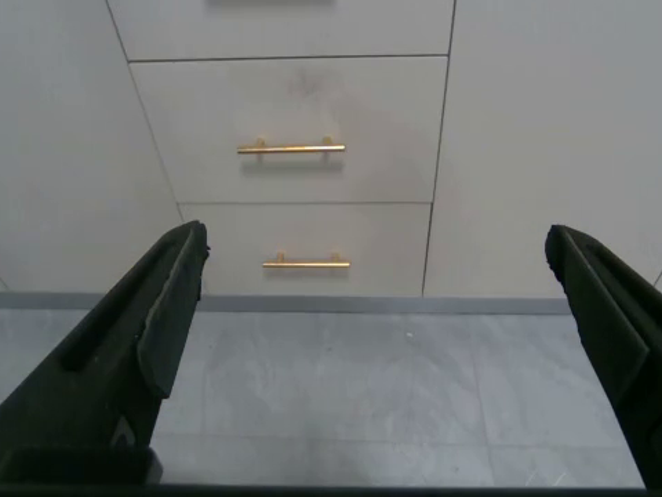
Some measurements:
**Question:** Depth of the point at (392,95) from the viewer (centimetres)? Digits only.
**Answer:** 58.2

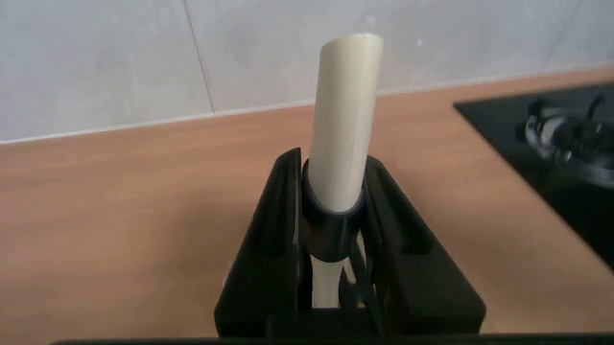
**Question:** Depth of the point at (412,175) from the viewer (centimetres)? Digits only.
**Answer:** 53.5

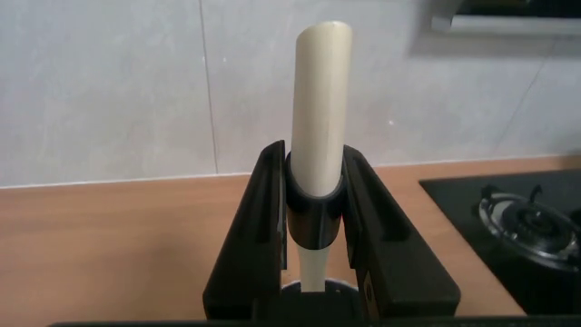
**Question:** Depth of the point at (510,178) from the viewer (centimetres)? Digits only.
**Answer:** 84.0

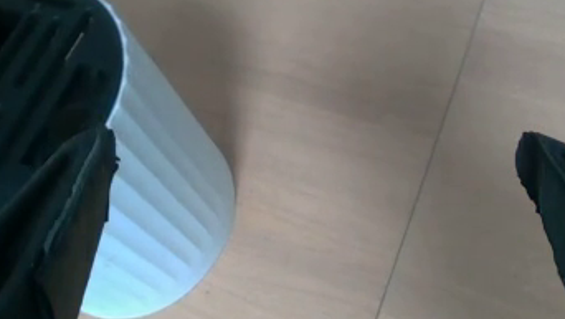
**Question:** Depth of the holder @ (159,220) from the viewer (centimetres)? Digits only.
**Answer:** 33.6

